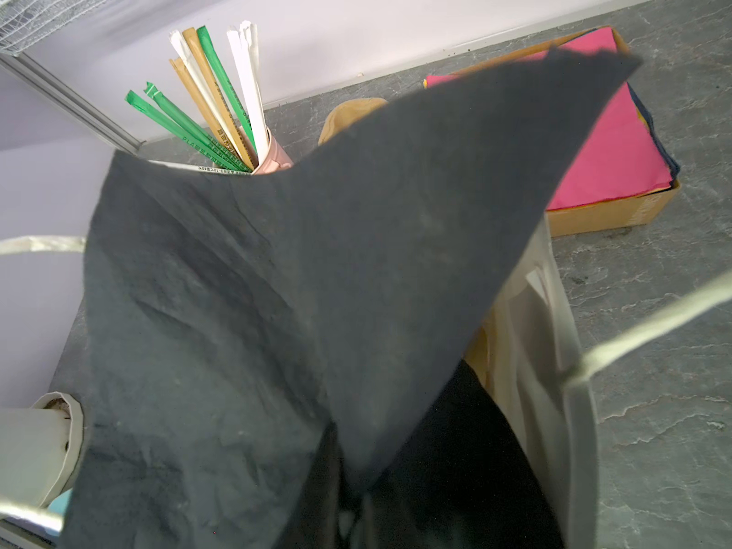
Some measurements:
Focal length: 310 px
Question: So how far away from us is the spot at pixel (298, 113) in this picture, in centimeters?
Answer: 55.7 centimeters

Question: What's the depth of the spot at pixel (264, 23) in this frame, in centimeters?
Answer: 48.8 centimeters

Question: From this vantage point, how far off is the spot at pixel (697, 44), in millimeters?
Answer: 370 millimeters

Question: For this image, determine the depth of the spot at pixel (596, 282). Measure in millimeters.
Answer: 325 millimeters

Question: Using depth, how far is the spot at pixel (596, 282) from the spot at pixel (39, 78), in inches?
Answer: 39.1 inches

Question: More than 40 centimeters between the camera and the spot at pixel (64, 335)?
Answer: yes

